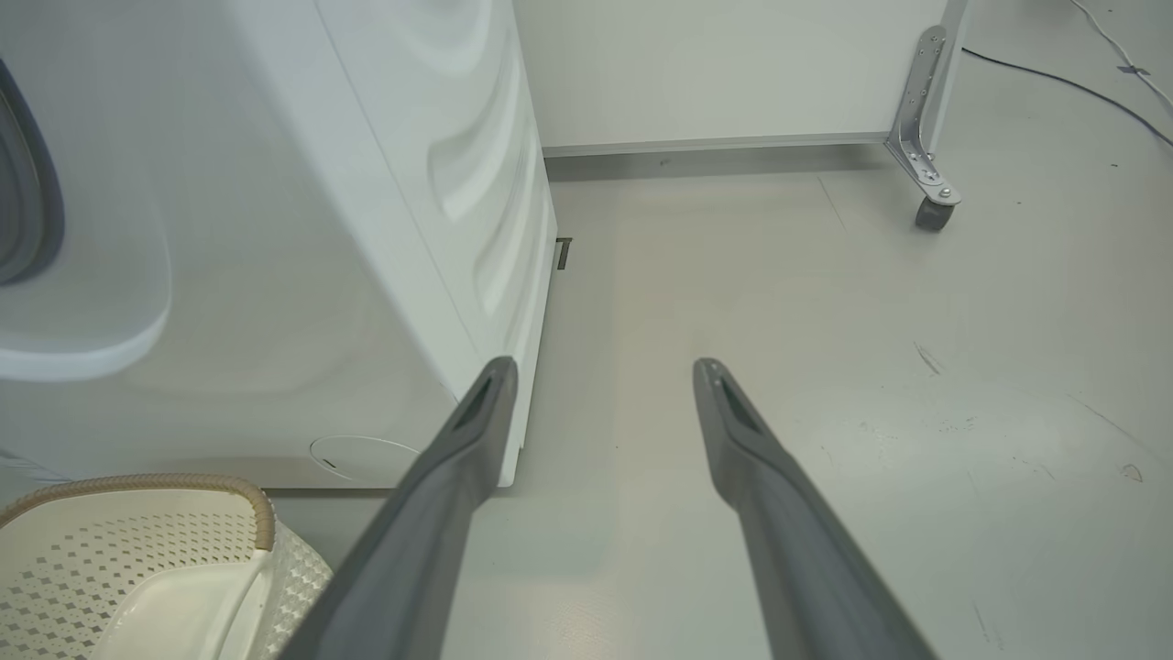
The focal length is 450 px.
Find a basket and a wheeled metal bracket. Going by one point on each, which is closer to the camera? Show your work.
Basket: pixel (157, 569), depth ≈ 39.9 cm
Wheeled metal bracket: pixel (942, 198), depth ≈ 60.2 cm
Comparison: 39.9 < 60.2
Answer: basket
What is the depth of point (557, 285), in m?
0.645
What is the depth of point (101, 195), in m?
0.209
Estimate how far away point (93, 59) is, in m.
0.148
